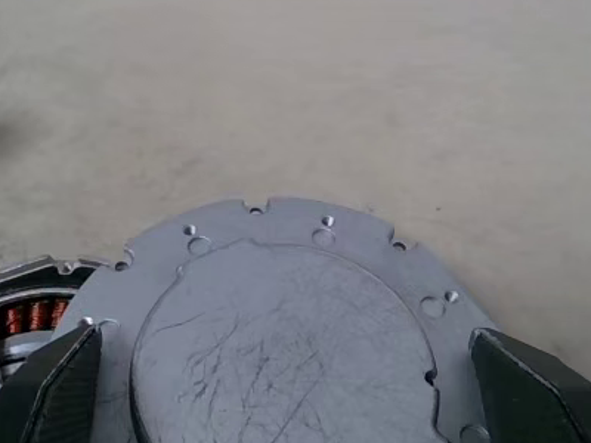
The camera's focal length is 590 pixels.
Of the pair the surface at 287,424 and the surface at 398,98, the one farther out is the surface at 398,98.
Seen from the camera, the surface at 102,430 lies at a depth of 3.6 inches.
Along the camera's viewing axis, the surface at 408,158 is 6.8 inches out.
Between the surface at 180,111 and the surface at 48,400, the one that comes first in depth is the surface at 48,400.
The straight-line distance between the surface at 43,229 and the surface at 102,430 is 3.7 inches.
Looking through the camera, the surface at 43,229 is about 6.6 inches away.
